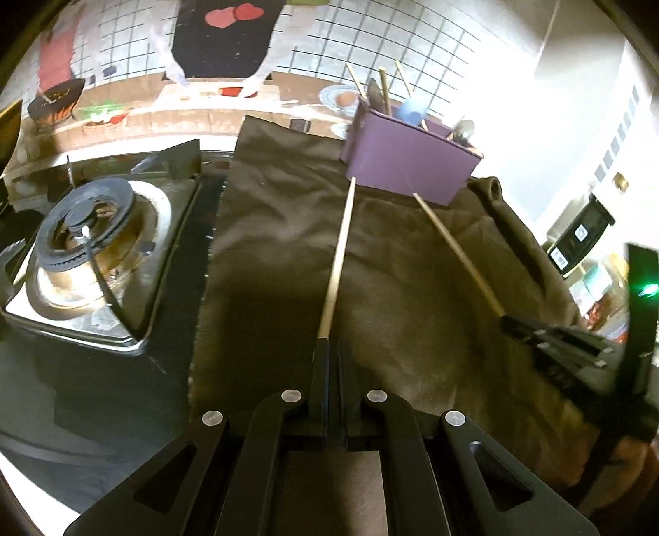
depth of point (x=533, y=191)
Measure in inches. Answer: Approximately 13.0 inches
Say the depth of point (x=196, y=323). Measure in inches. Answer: Approximately 5.9 inches
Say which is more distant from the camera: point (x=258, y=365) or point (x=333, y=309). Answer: Point (x=333, y=309)
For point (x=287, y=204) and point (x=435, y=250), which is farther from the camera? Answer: Point (x=435, y=250)
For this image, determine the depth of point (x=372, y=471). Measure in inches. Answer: Approximately 4.7 inches
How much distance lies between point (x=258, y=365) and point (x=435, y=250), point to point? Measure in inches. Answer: Approximately 8.9 inches
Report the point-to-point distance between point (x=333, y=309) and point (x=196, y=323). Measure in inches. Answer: Approximately 3.9 inches
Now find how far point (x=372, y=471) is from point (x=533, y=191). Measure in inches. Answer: Approximately 19.2 inches
